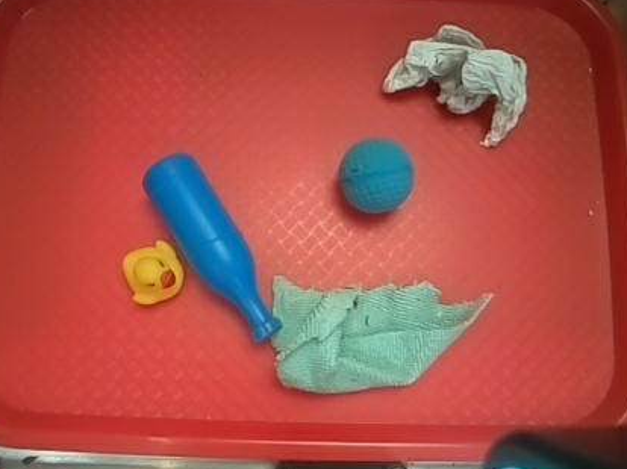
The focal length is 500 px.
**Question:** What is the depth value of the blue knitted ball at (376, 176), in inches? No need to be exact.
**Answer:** 11

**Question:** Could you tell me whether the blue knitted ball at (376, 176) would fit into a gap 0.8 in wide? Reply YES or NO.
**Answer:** NO

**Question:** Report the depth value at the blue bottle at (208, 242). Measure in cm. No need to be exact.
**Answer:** 27

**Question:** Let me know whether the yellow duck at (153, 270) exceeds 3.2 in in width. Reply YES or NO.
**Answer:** NO

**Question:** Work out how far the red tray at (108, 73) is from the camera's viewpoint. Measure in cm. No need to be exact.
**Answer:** 30

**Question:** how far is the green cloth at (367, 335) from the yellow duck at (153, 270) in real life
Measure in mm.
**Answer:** 126

